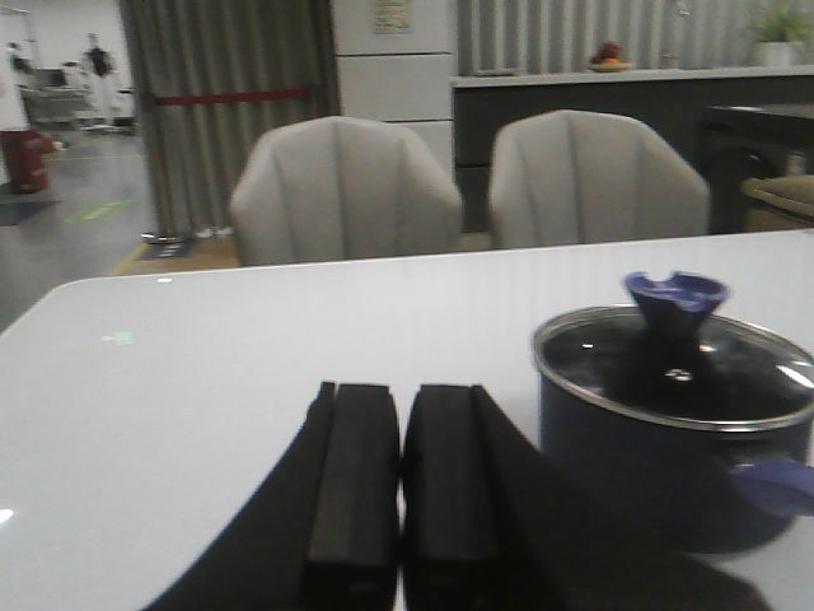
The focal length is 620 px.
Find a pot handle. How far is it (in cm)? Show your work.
Location: (779, 486)
Edges: (772, 460), (772, 513)
Span in pixels = 513 - 460 = 53 px
Physical span ≈ 2.6 cm
Depth = focal length × physical span / span in pixels = 620 × 2.6 / 53 = 30.4 cm
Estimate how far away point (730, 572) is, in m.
0.347
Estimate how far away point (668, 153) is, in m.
1.353
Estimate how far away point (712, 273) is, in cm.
82.3
